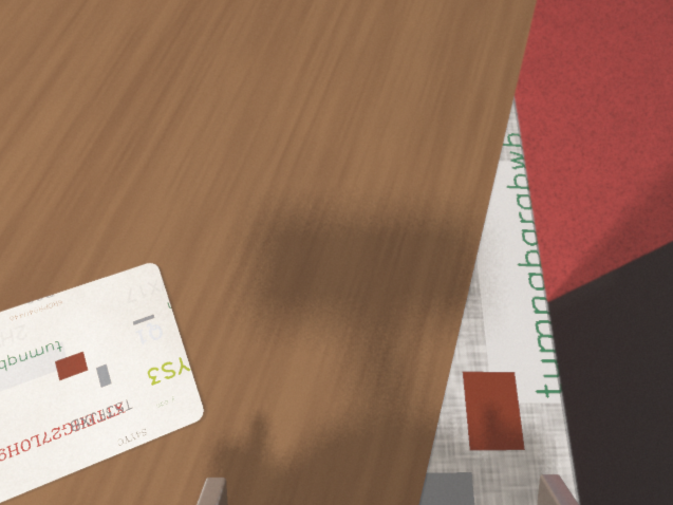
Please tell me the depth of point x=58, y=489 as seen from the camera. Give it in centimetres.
14.0 centimetres
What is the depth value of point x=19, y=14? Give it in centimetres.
19.4 centimetres
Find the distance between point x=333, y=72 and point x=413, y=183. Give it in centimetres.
5.8 centimetres
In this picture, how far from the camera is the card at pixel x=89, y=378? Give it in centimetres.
15.0 centimetres
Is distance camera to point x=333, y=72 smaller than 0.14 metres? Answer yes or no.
No
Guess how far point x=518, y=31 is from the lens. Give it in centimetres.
22.1 centimetres
